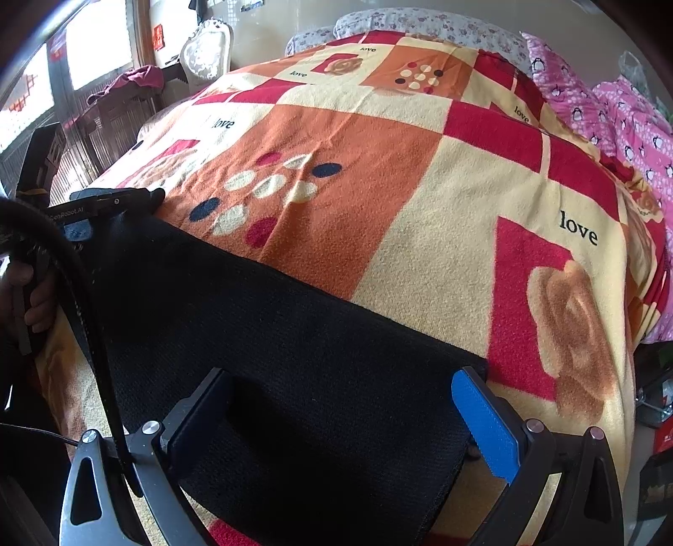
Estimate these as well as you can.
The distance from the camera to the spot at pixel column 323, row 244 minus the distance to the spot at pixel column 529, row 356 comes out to 5.5 cm.
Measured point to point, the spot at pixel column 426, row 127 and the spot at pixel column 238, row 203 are 23.2 cm apart.
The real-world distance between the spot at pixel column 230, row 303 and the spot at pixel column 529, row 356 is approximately 17.2 cm.
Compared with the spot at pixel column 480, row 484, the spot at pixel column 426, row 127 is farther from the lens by 16.4 cm.
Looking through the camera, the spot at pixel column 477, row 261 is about 16.4 cm away.
